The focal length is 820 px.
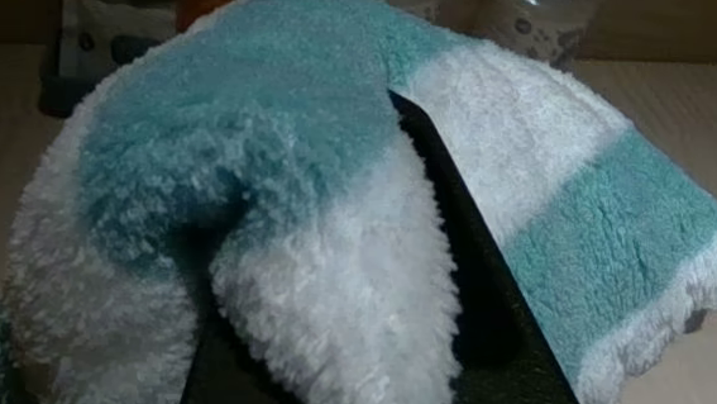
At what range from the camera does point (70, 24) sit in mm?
486

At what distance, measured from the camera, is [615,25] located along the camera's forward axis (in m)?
0.574

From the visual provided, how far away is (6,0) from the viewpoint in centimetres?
50.4

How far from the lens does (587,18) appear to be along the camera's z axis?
48.6 centimetres

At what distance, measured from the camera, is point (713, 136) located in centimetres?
56.6

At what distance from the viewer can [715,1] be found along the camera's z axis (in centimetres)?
56.9

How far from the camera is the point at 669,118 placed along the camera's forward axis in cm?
57.1
